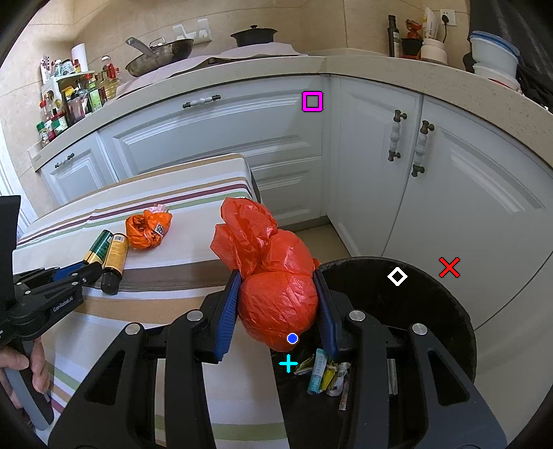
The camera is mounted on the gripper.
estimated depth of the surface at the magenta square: 62.3 cm
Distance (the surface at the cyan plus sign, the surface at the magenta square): 72.2 cm
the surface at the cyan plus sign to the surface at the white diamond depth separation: 5.4 cm
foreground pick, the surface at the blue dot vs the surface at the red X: The surface at the blue dot
